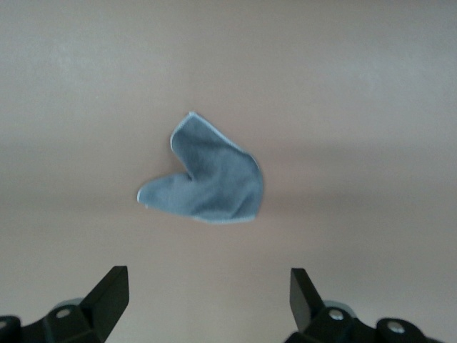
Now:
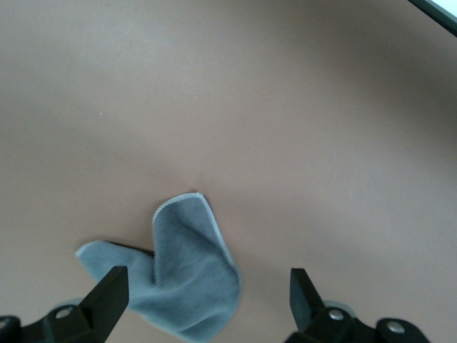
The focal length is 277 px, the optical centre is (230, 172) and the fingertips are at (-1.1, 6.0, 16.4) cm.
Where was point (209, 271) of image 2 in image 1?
[227, 161]
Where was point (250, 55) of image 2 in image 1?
out of view
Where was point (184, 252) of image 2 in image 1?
[202, 154]
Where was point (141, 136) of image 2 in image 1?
[130, 96]
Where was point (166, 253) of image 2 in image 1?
[189, 159]
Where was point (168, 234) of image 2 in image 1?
[184, 148]
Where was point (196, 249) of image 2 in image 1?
[209, 149]
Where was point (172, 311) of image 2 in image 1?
[219, 203]
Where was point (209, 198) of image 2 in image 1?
[200, 112]
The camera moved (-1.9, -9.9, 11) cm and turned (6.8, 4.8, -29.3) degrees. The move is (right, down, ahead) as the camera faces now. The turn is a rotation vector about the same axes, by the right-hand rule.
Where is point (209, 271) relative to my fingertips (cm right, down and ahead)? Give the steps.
In image 1: (227, 161)
Lens distortion: small
Without the rotation = (227, 161) rotated by (-6.8, -4.8, 29.3) degrees = (202, 187)
Parallax in y = 187 - 271 = -84 px
Pixels from centre = 187 - 172 = 15 px
Depth = (focal length * move down - pixels from centre * move ahead) / parallax = (277 * (-9.9) - 15 * 11) / (-84) = (-2742.3 - 165) / (-84) = -2907.3 / (-84) = 34.6 cm
Right of the camera = (x - centre x) * depth / focal length = (209 - 230) * 34.6 / 277 = -2.6 cm
Down from the camera = (y - centre y) * depth / focal length = (271 - 172) * 34.6 / 277 = 12.4 cm
From the fingertips = (right, down, depth) - fingertips = (-2.6, 12.4, 34.6) - (-1.1, 6.0, 16.4) = (-1.5, 6.4, 18.2) cm
If I closed now, would that point be between the fingertips? no
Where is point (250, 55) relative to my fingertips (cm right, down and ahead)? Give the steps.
In image 1: out of view, so can't triangulate
Estimated depth: about 32.4 cm
Right of the camera = (x - centre x) * depth / focal length = (250 - 230) * 32.4 / 277 = 2.3 cm
Down from the camera = (y - centre y) * depth / focal length = (55 - 172) * 32.4 / 277 = -13.7 cm
From the fingertips = (right, down, depth) - fingertips = (2.3, -13.7, 32.4) - (-1.1, 6.0, 16.4) = (3.4, -19.7, 16.0) cm
If I closed now, would that point be between the fingertips? no
